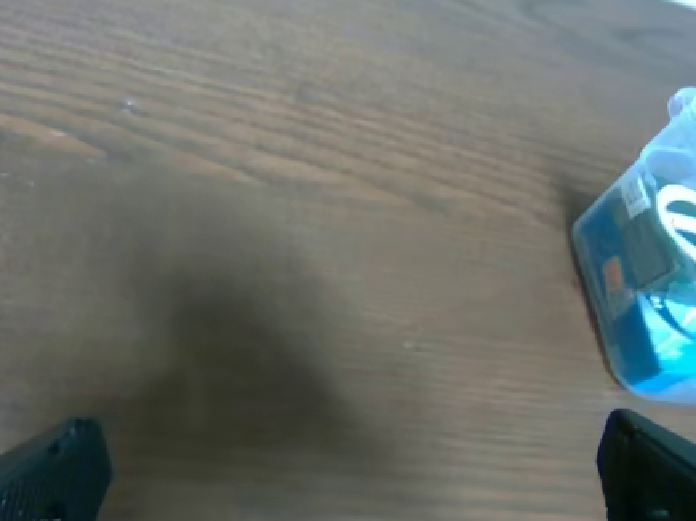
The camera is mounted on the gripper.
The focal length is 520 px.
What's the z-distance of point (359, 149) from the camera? It's 11.7 inches away.
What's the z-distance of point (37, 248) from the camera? It's 8.4 inches away.
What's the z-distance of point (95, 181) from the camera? It's 9.3 inches away.
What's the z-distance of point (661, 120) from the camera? It's 16.6 inches away.
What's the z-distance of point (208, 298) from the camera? It's 8.8 inches away.
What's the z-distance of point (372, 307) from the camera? It's 9.7 inches away.
